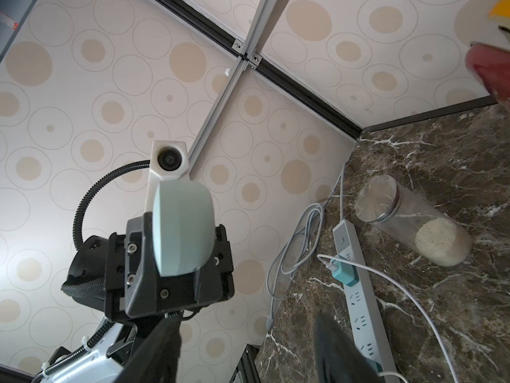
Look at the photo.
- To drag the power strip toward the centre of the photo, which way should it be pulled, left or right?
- Left.
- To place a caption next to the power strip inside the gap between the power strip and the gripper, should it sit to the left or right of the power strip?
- Left.
